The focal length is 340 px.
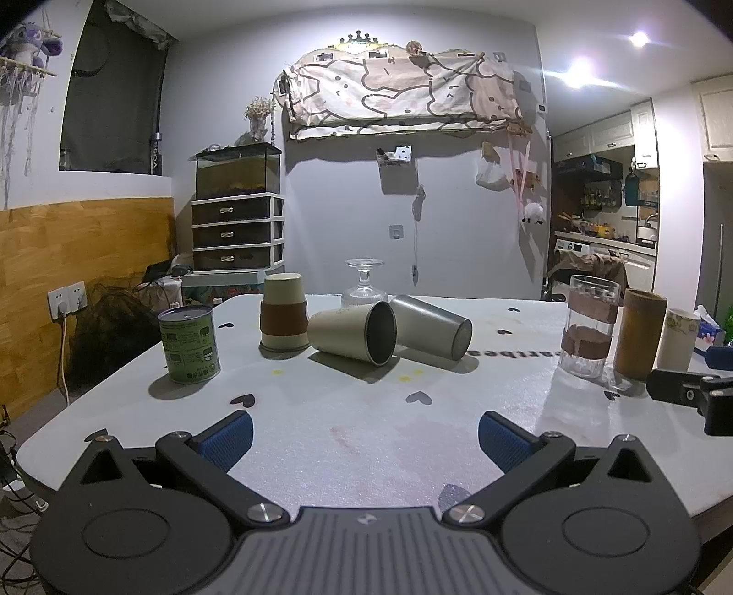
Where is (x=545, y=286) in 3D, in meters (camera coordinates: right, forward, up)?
(0.795, 1.350, 0.211)

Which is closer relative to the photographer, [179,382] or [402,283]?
[179,382]

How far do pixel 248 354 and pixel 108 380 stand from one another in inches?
8.44

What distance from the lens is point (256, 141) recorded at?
3.761 ft

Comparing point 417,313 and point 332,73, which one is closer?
point 417,313

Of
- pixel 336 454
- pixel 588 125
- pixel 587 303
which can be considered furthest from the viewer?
pixel 588 125

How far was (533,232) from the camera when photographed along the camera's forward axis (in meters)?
1.266

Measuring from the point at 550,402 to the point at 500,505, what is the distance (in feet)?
1.092

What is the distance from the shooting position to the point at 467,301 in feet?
2.532

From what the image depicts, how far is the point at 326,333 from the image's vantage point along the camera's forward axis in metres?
0.441

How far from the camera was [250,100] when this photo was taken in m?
1.154

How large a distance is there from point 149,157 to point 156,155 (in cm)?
3.8

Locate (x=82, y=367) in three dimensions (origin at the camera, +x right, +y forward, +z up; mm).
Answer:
(-803, 721, -95)

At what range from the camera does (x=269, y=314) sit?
475 millimetres

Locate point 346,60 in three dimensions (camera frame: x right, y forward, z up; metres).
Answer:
(-0.079, 1.072, 1.125)

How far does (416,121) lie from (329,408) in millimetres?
1221

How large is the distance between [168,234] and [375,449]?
4.804 ft

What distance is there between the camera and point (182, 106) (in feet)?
3.803

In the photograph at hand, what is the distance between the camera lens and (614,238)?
2418 mm

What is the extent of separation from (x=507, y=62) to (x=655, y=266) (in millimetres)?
1541

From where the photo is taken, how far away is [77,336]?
0.720 meters

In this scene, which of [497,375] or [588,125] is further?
[588,125]

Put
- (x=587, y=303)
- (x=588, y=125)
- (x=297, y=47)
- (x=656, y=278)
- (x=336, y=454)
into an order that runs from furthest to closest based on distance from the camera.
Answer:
(x=588, y=125) > (x=656, y=278) > (x=297, y=47) > (x=587, y=303) > (x=336, y=454)
